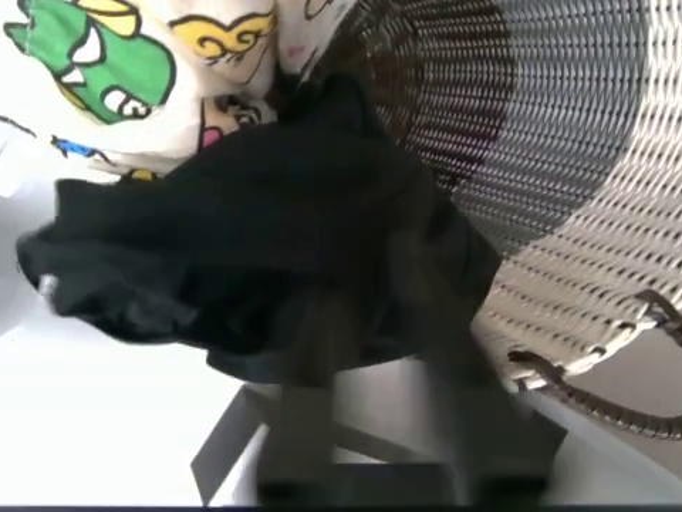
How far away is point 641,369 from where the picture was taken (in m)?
0.84

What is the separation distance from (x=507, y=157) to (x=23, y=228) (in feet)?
1.90

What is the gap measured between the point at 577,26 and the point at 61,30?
52.3 centimetres

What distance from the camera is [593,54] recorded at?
49.6 centimetres

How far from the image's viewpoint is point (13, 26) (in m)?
0.12

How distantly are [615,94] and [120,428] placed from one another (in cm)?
76.2

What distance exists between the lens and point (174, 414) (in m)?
0.68

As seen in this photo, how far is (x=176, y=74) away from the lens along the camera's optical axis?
0.13 m

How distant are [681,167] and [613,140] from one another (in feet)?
0.24

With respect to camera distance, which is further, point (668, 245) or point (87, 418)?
point (87, 418)

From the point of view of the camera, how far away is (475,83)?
601 millimetres

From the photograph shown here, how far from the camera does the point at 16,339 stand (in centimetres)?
54.4

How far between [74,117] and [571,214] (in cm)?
46.0

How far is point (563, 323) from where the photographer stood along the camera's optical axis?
1.067ft

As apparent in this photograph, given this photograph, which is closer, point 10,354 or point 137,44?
point 137,44

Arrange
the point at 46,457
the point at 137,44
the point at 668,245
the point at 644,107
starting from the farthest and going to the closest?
the point at 46,457
the point at 644,107
the point at 668,245
the point at 137,44

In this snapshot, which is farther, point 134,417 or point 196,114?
point 134,417

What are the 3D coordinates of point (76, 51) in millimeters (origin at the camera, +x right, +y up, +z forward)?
(-71, 55, 121)

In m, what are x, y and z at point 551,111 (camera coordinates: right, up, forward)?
(0.254, 0.174, 0.552)

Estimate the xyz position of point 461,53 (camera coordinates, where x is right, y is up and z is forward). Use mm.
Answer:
(155, 261, 589)

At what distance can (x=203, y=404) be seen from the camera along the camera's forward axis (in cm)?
69.8

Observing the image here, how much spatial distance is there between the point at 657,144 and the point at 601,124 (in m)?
0.06

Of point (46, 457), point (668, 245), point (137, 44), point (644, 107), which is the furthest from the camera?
point (46, 457)
